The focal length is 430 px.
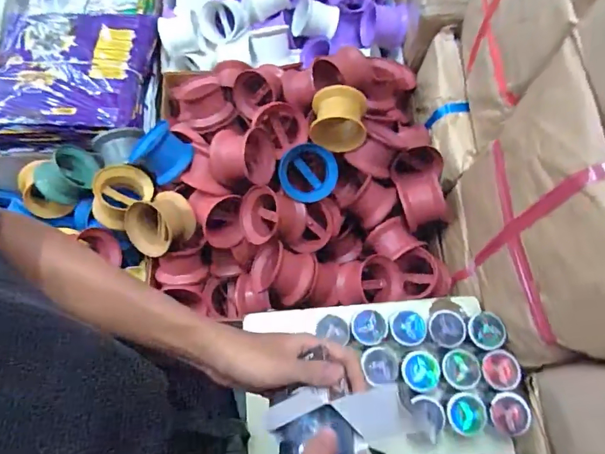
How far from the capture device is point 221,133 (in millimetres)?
838

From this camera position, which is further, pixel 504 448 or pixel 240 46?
pixel 240 46

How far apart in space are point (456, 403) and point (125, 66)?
3.242ft

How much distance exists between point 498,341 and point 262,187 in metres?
0.474

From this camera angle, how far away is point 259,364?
1.205ft

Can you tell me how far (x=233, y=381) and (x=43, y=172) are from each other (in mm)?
787

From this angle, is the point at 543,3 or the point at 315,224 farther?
the point at 315,224

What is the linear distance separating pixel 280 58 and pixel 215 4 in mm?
220

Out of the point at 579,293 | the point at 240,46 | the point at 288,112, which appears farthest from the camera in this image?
the point at 240,46

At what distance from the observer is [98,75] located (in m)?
1.010

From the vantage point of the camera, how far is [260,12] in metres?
1.151

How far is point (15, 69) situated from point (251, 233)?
0.720 metres

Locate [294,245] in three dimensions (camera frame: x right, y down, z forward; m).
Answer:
(-0.015, 0.036, 0.846)

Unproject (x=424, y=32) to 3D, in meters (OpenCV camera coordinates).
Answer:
(0.284, -0.454, 1.004)

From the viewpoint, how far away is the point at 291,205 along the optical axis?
0.826m

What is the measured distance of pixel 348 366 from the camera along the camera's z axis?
15.42 inches

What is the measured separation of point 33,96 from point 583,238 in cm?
108.2

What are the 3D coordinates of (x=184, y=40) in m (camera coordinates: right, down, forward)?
(-0.306, -0.485, 1.117)

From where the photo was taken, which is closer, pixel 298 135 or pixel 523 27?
pixel 523 27

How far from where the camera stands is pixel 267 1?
113.4 cm

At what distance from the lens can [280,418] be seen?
0.339 metres

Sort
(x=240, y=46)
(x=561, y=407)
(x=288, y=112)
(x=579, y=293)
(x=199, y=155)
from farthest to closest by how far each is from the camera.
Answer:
(x=240, y=46) > (x=288, y=112) > (x=199, y=155) > (x=561, y=407) > (x=579, y=293)

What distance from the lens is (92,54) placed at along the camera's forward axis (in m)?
1.038
